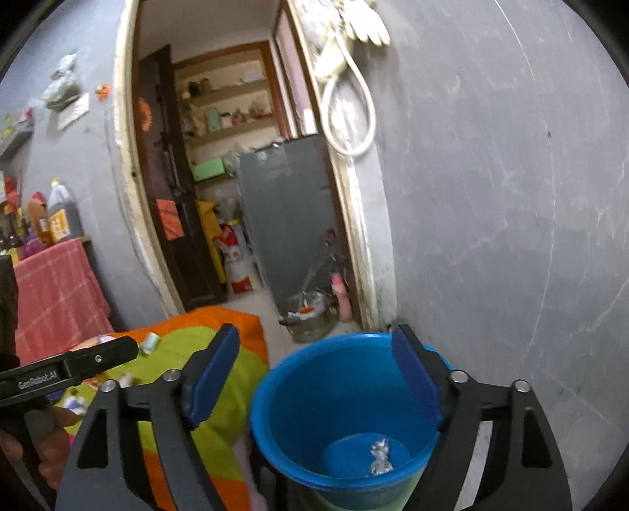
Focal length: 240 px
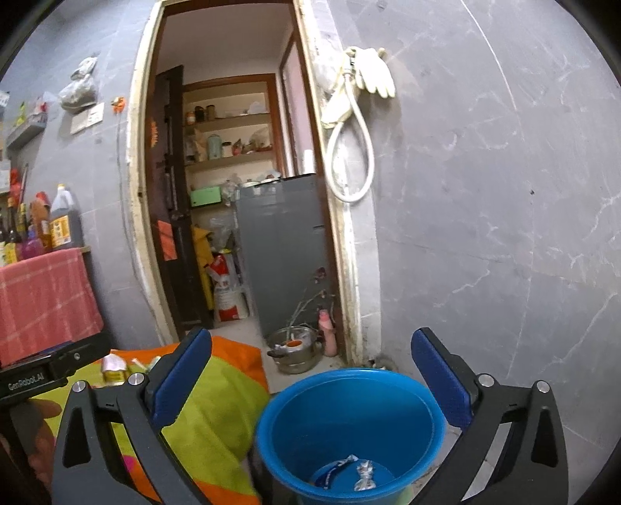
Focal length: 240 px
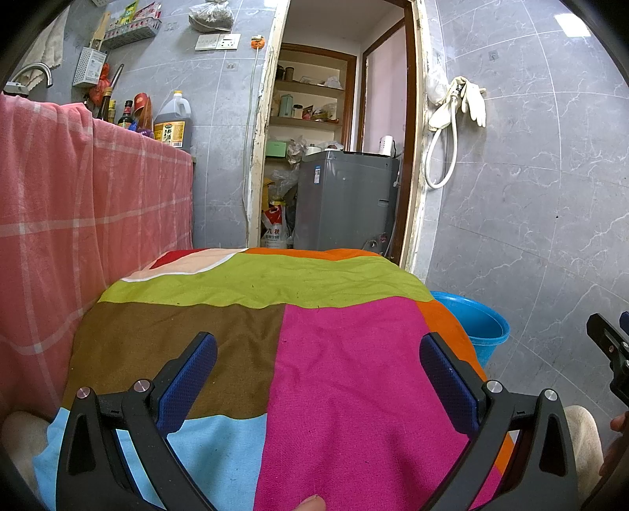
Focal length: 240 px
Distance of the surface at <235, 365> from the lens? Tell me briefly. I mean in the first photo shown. Looks like 11.2in.
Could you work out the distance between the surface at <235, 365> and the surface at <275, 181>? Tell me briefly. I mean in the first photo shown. About 36.8in, straight-line.
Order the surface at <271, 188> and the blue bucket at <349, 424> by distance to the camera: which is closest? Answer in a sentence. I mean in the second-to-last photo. The blue bucket at <349, 424> is closer.
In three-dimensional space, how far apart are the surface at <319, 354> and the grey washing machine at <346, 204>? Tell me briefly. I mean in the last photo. Looks like 46.7in.
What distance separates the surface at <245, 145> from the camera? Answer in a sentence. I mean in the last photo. I'd say 29.6in.
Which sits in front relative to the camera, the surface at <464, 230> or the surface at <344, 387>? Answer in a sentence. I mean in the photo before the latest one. The closer one is the surface at <344, 387>.
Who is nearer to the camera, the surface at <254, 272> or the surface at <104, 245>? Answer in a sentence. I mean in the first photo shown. The surface at <104, 245> is nearer.
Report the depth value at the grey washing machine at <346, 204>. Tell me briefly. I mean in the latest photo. Depth: 51.4in.
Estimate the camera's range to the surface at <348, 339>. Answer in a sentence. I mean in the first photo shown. The surface at <348, 339> sits about 15.3in away.
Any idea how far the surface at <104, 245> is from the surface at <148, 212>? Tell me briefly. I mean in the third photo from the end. Estimated: 8.0in.
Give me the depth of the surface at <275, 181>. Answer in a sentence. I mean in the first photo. It's 41.9in away.
